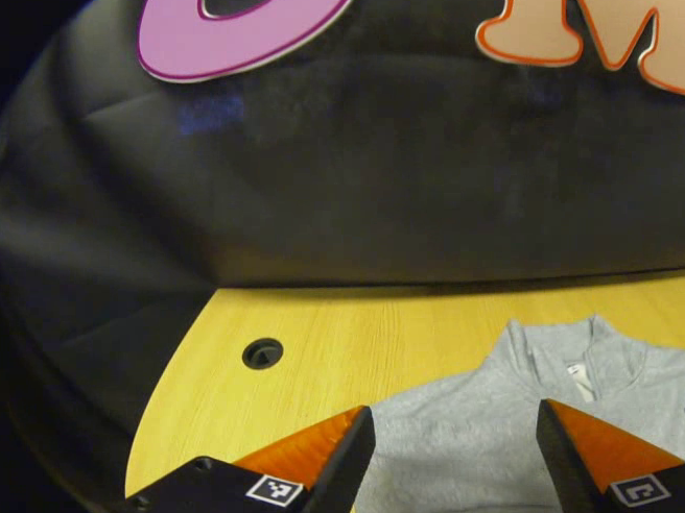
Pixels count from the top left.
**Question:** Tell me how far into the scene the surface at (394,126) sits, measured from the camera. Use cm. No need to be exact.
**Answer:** 30 cm

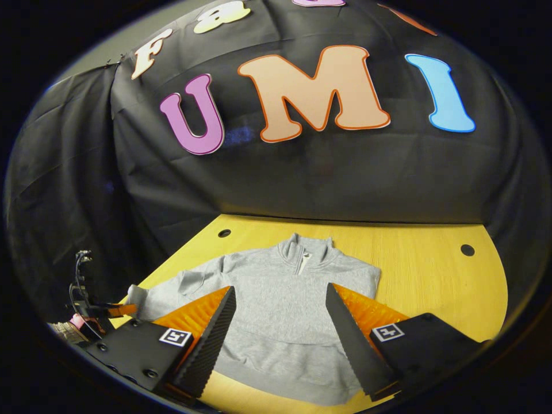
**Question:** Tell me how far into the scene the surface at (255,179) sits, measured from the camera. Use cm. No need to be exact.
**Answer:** 61 cm

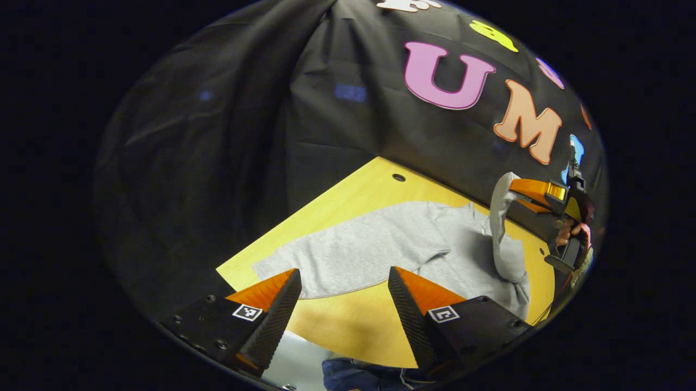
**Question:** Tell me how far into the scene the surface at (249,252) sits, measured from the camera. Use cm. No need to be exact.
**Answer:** 26 cm

